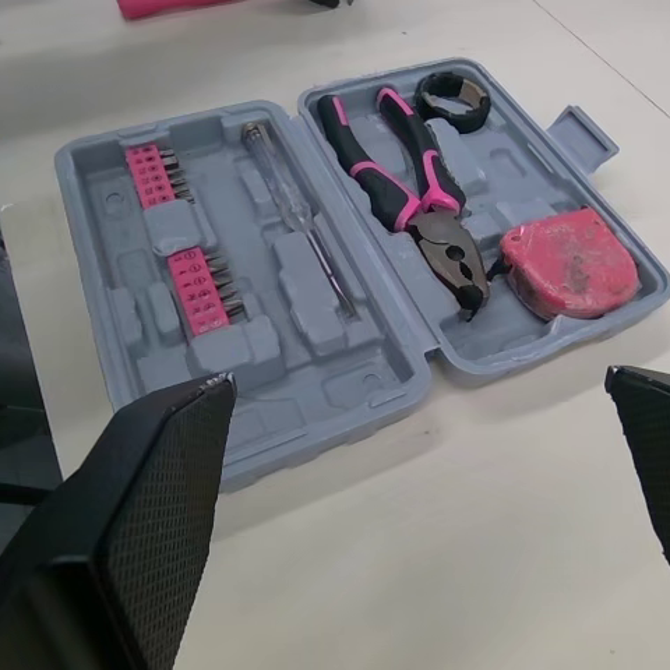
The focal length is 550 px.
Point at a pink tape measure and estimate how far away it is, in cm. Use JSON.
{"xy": [564, 265], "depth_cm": 25.5}
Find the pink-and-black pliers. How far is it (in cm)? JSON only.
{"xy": [408, 196], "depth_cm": 27.3}
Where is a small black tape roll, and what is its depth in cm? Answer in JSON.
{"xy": [457, 97], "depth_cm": 34.0}
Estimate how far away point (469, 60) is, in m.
0.339
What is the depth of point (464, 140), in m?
0.319
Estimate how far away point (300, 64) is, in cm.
36.7
